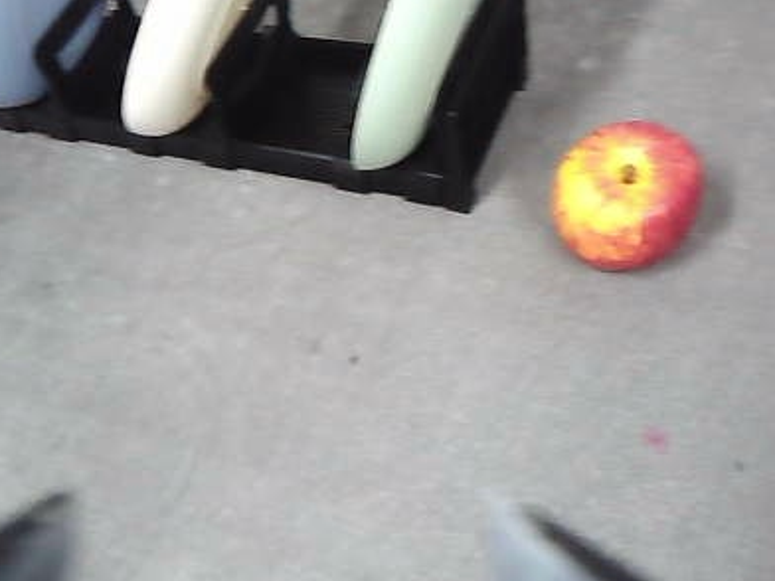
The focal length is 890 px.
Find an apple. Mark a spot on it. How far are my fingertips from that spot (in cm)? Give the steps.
Where the fingertips would meet: pixel (299, 513), depth ≈ 13.4 cm
Apple: pixel (629, 180), depth ≈ 43.9 cm
Forward = object depth - fingertip depth = 43.9 - 13.4 = 30.5 cm
Right of the fingertips ≈ 16.2 cm
Down from the fingertips ≈ -10.5 cm
Total distance = √(forward² + right² + down²) = √(30.5² + 16.2² + (-10.5)²) = 36.1 cm
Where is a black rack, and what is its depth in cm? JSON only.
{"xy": [277, 117], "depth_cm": 60.2}
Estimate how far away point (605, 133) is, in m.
0.45
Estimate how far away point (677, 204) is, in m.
0.43
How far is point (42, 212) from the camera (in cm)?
61.8
